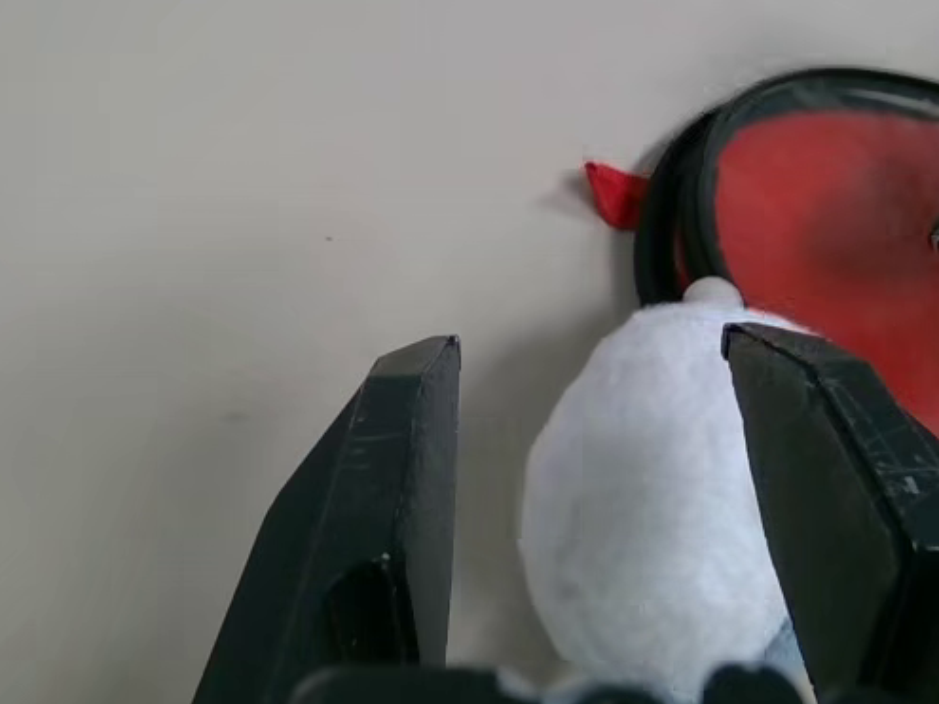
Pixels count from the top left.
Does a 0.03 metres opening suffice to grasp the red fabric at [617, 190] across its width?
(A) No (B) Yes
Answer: B
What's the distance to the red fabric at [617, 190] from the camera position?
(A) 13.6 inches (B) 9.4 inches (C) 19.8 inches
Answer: B
